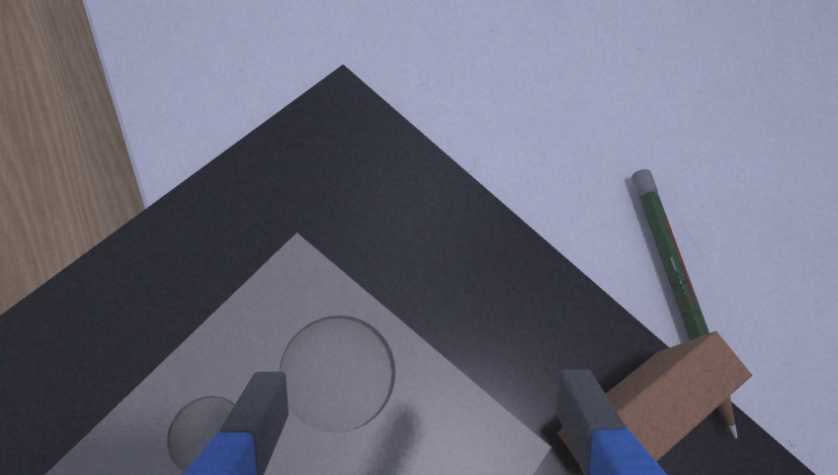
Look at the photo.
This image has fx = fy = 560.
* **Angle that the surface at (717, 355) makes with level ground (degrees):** 0
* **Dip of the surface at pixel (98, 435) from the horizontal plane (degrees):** 0
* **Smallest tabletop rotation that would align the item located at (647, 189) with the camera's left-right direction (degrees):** 80
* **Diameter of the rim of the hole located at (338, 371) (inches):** 1.8
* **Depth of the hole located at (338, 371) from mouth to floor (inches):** 0.2
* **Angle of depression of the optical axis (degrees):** 66
